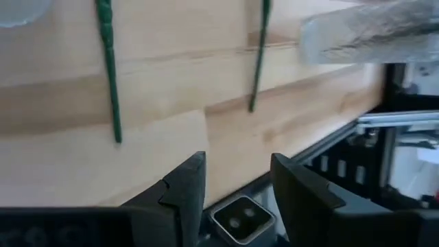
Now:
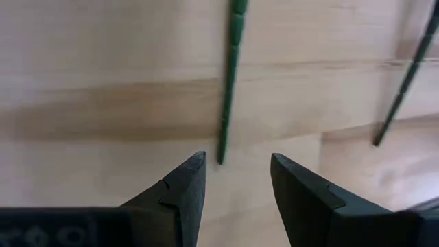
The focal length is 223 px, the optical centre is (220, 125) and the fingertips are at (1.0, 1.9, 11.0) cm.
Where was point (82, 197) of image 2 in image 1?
out of view
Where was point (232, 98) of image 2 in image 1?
[117, 89]
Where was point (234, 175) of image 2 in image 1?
[135, 150]
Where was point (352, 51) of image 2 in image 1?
[212, 42]
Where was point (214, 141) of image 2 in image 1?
[109, 126]
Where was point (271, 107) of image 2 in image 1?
[154, 92]
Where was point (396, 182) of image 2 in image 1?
[277, 137]
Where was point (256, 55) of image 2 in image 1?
[132, 52]
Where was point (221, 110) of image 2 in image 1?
[110, 100]
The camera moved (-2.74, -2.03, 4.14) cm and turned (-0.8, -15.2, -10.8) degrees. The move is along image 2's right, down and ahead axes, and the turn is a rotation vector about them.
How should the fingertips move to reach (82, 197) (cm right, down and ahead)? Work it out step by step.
Match in image 1: out of view, so can't triangulate
Depth by eye ~ 10.1 cm
Right of the camera ~ -6.4 cm
Down from the camera ~ 3.3 cm
Offset = (right, down, depth) - fingertips = (-6.4, 3.3, 10.1) - (1.0, 1.9, 11.0) = (-7.4, 1.4, -0.9) cm
Between the fingers? no
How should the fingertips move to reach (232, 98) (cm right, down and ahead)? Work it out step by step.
Match in image 1: (117, 89)
Lens distortion: small
With the camera's turn undone = (117, 89) rotated by (0.8, 15.2, 10.8) degrees = (190, 77)
Shift in x = 190 - 232 = -42 px
Pixels from centre = 190 - 220 = -30 px
Depth = (focal length * move right - pixels from centre * move ahead) / shift = (223 * (-2.74) - (-30) * 4.14) / (-42) = (-611.02 - (-124.2)) / (-42) = -486.82 / (-42) = 11.6 cm
Right of the camera = (x - centre x) * depth / focal length = (232 - 220) * 11.6 / 223 = 0.6 cm
Down from the camera = (y - centre y) * depth / focal length = (98 - 125) * 11.6 / 223 = -1.4 cm
Offset = (right, down, depth) - fingertips = (0.6, -1.4, 11.6) - (1.0, 1.9, 11.0) = (-0.4, -3.3, 0.6) cm
Between the fingers? no
